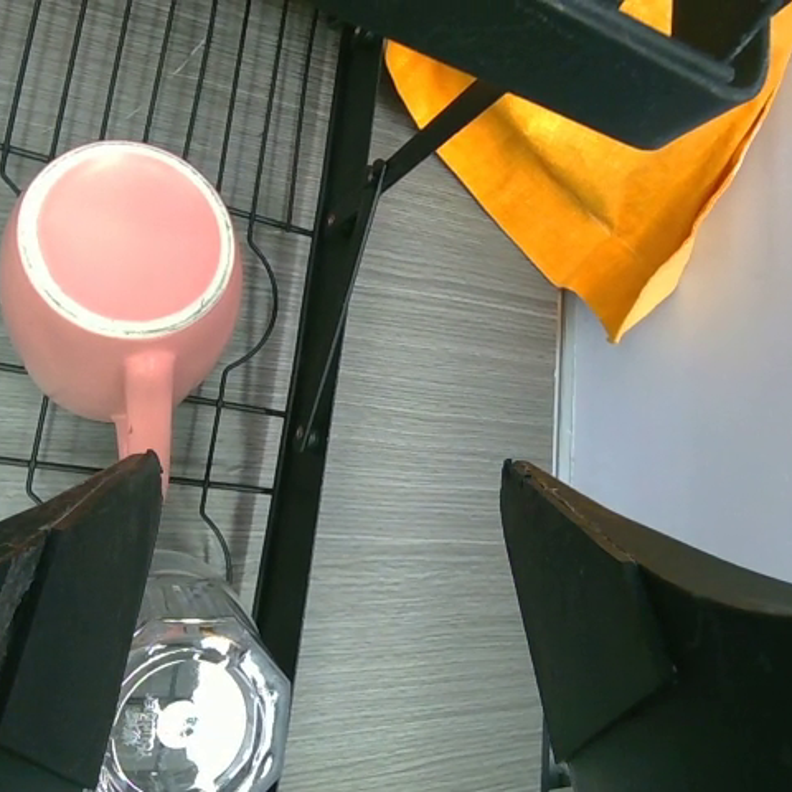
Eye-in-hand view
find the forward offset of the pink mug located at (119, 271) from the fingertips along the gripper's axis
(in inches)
2.2
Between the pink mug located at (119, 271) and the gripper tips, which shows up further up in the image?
The pink mug located at (119, 271)
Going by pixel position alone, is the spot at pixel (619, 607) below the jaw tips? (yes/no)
Yes
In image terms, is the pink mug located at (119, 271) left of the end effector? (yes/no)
Yes
